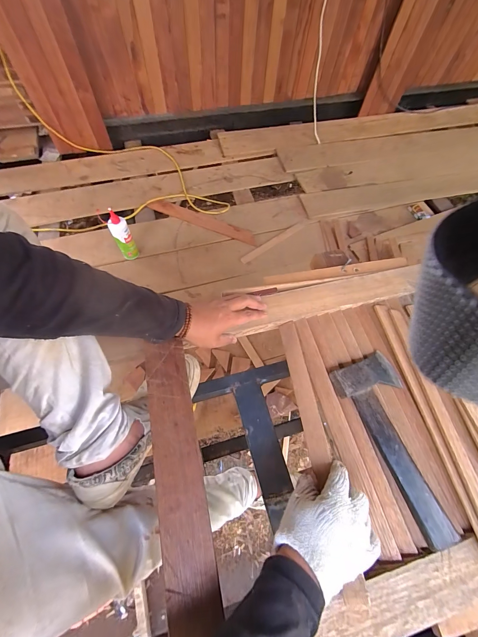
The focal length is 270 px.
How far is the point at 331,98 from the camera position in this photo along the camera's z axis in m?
1.627

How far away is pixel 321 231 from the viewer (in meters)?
1.283

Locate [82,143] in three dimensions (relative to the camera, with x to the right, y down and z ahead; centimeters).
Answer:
(-78.1, -87.1, 136.2)

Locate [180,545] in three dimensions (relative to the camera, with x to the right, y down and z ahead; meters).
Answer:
(-0.074, 0.291, 0.349)

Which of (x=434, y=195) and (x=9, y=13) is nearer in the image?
(x=9, y=13)

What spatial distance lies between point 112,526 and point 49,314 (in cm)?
31.9

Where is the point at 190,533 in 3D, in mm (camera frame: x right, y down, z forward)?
(-63, 280, 356)

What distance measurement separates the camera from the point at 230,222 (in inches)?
49.68

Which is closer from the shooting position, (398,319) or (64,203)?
(398,319)

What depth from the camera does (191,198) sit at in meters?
1.341

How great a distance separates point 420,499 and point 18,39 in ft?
5.925

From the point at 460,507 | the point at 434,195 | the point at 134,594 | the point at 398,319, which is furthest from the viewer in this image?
the point at 434,195

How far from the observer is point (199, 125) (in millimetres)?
1523

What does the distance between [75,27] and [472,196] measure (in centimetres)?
191.8

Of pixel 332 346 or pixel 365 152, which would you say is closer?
pixel 332 346

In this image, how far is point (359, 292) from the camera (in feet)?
1.800

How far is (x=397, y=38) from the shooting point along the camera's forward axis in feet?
4.414

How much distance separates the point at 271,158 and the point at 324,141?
0.342 meters

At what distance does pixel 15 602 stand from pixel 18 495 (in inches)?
4.24

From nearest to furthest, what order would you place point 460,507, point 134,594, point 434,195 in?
1. point 460,507
2. point 134,594
3. point 434,195

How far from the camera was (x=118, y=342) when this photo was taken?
46.7cm

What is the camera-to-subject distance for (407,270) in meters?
0.586

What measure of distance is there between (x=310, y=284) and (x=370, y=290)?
0.123 m
